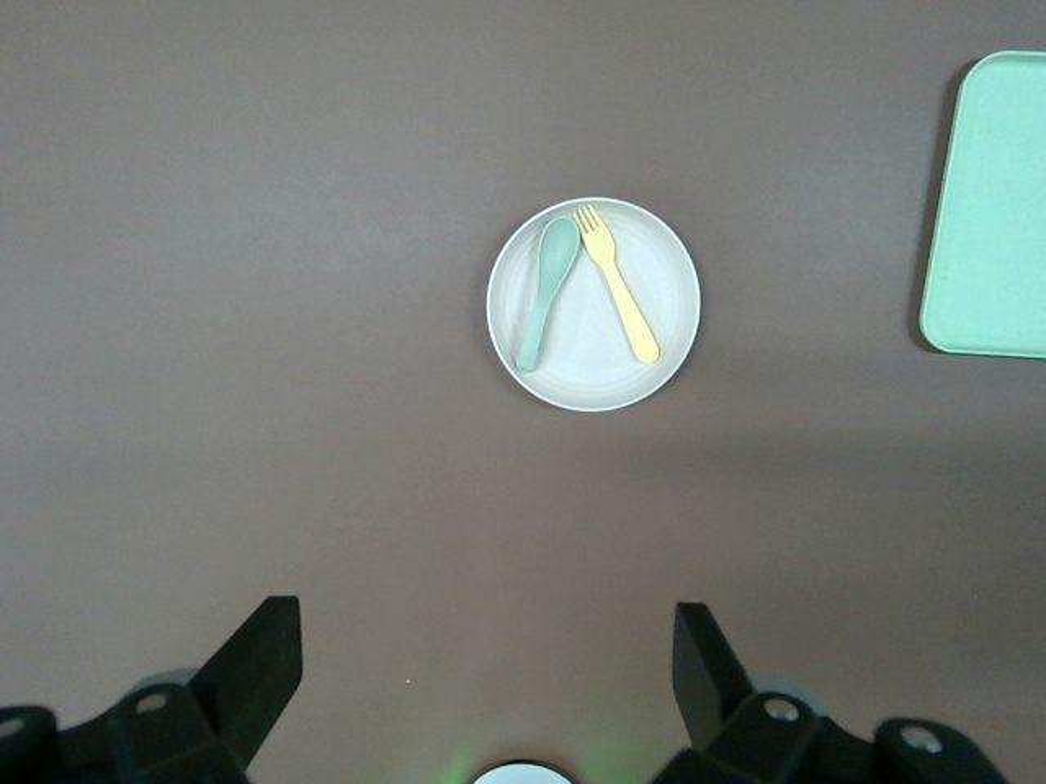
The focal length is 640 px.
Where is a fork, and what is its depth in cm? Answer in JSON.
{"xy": [597, 237], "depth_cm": 59.2}
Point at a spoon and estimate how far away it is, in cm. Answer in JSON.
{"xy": [561, 237], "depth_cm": 58.5}
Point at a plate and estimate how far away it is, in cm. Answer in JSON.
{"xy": [590, 371], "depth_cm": 62.1}
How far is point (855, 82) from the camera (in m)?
0.57
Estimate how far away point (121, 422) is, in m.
0.65
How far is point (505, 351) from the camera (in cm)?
61.2
